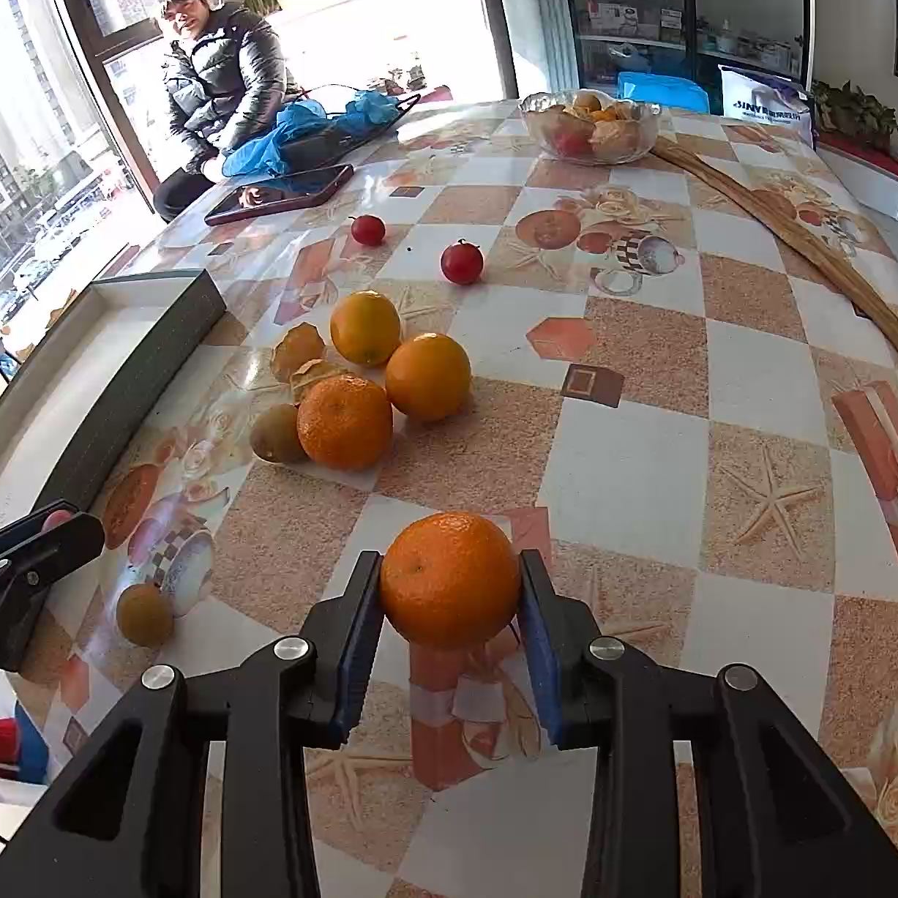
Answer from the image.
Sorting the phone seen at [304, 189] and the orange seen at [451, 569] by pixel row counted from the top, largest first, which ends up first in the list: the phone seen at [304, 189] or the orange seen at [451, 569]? The orange
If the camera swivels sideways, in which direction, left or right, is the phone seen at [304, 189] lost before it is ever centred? Right
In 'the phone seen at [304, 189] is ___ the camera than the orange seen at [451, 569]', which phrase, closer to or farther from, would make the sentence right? Farther from
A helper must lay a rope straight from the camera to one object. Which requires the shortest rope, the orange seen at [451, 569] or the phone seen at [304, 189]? The orange
